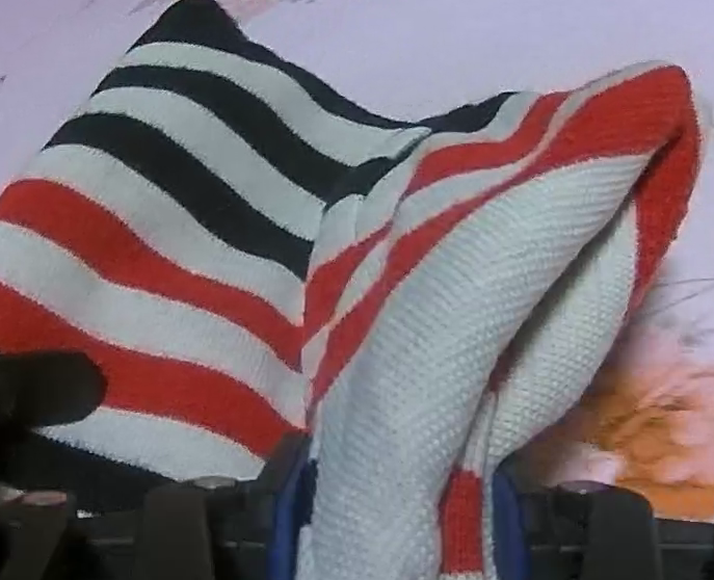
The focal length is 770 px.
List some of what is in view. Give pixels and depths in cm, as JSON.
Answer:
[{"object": "white inner knit shows", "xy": [417, 394], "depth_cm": 12.1}]

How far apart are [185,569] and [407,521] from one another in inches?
1.80

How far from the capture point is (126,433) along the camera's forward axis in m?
0.171

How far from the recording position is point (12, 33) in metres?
0.577

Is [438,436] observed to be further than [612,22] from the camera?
No

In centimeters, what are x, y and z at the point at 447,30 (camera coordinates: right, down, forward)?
(4.9, -14.2, 40.2)

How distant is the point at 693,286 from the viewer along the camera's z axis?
0.247 metres

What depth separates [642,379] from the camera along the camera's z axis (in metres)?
0.231

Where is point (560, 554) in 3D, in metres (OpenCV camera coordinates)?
(0.026, 0.034, 0.092)

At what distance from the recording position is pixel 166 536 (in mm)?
84

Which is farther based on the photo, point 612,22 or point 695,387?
point 612,22

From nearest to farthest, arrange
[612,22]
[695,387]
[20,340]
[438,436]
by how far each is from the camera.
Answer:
1. [438,436]
2. [20,340]
3. [695,387]
4. [612,22]

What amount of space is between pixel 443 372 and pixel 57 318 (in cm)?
10.9

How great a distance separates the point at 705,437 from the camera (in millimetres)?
209

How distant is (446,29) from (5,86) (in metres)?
0.335

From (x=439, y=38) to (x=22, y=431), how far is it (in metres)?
0.310

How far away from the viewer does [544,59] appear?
359mm

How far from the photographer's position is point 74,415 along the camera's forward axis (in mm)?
173
